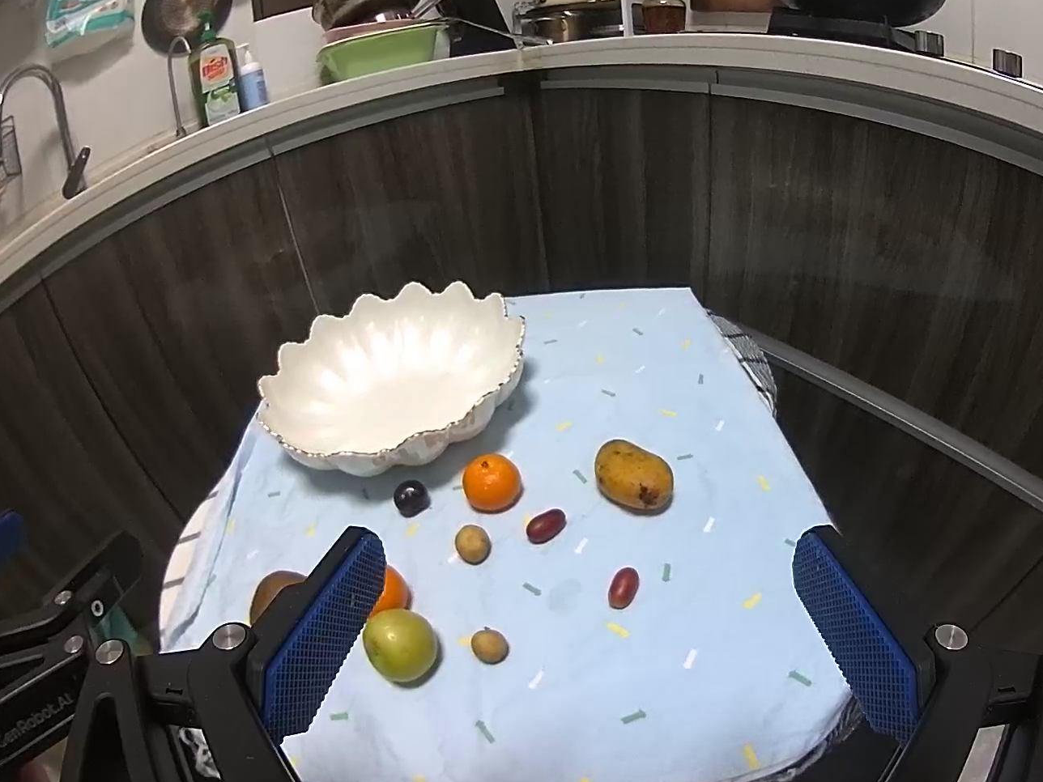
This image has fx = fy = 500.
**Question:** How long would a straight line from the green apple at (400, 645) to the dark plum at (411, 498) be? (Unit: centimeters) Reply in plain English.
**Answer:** The distance of the green apple at (400, 645) from the dark plum at (411, 498) is about 14.7 cm.

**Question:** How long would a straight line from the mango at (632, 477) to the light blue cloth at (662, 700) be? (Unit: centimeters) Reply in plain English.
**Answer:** The distance of the mango at (632, 477) from the light blue cloth at (662, 700) is about 16.3 cm.

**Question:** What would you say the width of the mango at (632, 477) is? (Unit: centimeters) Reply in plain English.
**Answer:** The width of the mango at (632, 477) is 4.8 cm.

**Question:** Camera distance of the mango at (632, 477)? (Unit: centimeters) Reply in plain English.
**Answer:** From the viewpoint of this photo, the mango at (632, 477) is 36.2 cm away.

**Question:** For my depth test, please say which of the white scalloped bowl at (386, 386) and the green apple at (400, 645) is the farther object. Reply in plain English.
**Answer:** Of the white scalloped bowl at (386, 386) and the green apple at (400, 645), the one farther from the camera is the white scalloped bowl.

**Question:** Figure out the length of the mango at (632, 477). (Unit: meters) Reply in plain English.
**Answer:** The longest measurement of the mango at (632, 477) is around 0.069 m.

